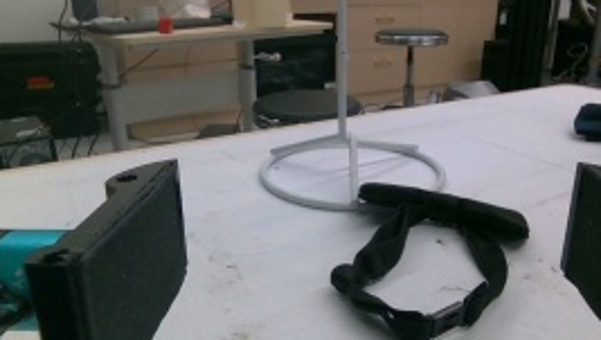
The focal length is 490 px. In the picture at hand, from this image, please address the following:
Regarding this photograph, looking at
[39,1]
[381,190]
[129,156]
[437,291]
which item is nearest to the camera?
[437,291]

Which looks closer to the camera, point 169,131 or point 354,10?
point 169,131

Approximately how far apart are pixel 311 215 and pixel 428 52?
313.6 centimetres

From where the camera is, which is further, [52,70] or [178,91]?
[52,70]

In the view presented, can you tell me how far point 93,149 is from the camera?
245.9cm

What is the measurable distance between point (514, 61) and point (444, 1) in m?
1.868

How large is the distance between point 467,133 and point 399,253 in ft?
0.803

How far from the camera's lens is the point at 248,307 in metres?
0.220

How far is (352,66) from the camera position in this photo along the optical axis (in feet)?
9.814

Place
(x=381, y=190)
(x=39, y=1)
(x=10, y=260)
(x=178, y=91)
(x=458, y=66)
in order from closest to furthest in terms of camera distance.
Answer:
(x=10, y=260), (x=381, y=190), (x=178, y=91), (x=39, y=1), (x=458, y=66)

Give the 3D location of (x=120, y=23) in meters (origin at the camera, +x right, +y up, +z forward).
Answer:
(-0.553, 0.452, 1.530)

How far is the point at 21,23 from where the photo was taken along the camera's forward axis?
104.32 inches

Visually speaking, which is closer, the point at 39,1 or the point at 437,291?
the point at 437,291

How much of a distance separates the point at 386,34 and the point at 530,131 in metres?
1.689

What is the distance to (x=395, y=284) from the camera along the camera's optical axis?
232mm

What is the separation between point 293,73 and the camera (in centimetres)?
286.6

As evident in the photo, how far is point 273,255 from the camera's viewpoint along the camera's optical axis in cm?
26.1

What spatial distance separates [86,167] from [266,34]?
4.191 feet

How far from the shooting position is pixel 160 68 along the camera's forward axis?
2410mm

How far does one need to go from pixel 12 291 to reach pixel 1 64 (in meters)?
2.780

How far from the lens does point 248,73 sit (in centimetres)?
206.1

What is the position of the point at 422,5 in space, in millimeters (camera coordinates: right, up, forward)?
(779, 1050, 3068)

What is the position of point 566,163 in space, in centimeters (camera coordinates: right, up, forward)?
(21.5, 0.5, 38.2)
